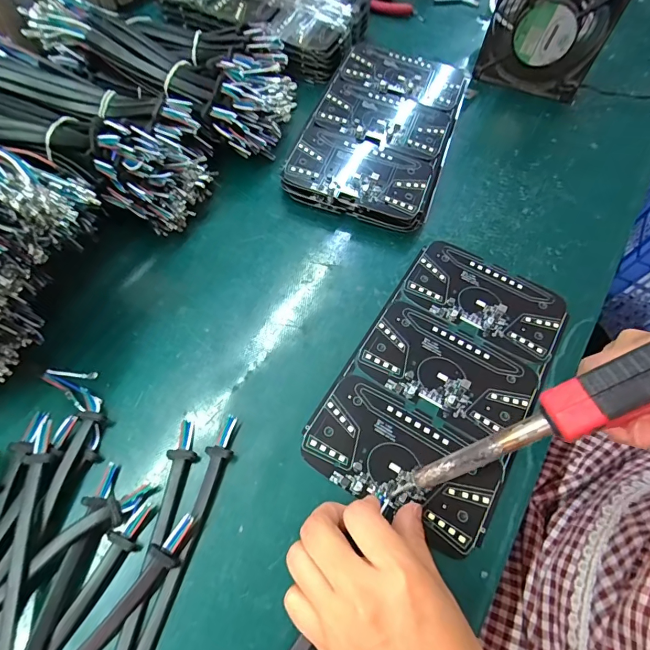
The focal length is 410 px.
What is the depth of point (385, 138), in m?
0.412
